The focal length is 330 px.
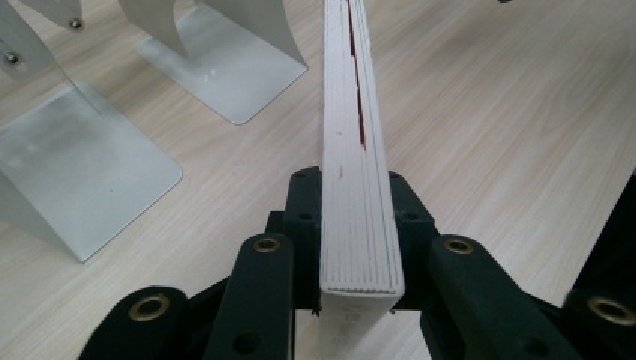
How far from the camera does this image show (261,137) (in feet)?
0.822

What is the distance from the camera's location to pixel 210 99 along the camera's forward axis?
26.5 centimetres

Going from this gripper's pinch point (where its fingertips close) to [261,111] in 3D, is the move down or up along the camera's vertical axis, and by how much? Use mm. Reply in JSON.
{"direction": "up", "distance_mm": 63}

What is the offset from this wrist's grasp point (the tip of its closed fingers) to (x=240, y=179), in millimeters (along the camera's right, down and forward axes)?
(-65, -8, 120)

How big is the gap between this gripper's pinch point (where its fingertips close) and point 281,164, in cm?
13.4

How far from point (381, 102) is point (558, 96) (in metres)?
0.155

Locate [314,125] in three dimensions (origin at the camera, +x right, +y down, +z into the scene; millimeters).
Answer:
(-3, -43, 257)

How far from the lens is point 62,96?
0.263 metres

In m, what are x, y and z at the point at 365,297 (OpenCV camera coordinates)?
(0.010, 0.025, 0.069)

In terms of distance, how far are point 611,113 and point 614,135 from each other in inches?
0.95

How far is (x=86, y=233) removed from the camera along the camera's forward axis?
21.2cm

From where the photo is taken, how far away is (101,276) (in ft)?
0.655

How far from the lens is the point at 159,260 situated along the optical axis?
206 mm

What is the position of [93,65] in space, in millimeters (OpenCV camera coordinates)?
(-195, -100, 280)

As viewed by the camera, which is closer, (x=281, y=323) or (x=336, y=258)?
(x=281, y=323)

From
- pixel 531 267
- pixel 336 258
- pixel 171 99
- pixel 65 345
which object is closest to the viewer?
pixel 336 258

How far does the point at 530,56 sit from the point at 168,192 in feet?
1.096

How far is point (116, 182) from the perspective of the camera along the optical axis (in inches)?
9.03

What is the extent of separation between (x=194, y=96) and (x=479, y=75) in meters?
0.247

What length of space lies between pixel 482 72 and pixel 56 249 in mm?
353

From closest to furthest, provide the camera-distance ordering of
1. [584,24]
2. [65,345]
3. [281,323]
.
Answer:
[281,323], [65,345], [584,24]

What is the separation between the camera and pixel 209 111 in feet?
0.855

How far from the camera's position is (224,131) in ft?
0.828

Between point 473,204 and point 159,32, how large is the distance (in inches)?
10.67

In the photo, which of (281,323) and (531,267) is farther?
(531,267)

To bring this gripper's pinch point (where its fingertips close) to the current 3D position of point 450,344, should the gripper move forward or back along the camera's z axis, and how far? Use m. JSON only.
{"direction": "back", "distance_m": 0.049}

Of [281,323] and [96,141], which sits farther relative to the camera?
[96,141]
